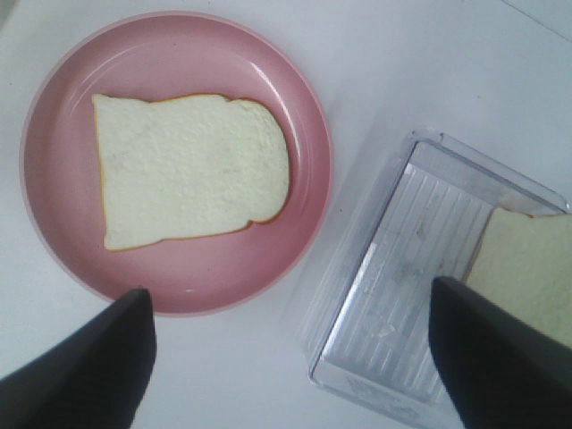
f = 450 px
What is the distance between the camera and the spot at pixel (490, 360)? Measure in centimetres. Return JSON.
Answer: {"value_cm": 9.1}
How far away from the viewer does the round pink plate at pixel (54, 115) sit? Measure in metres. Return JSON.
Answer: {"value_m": 0.303}
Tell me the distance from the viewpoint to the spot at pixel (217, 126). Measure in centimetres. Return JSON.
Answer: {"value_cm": 31.3}
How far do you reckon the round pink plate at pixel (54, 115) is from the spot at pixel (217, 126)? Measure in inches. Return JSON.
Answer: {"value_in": 4.2}
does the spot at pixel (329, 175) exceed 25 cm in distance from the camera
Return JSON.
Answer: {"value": true}
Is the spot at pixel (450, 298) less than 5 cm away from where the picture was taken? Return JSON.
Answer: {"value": false}
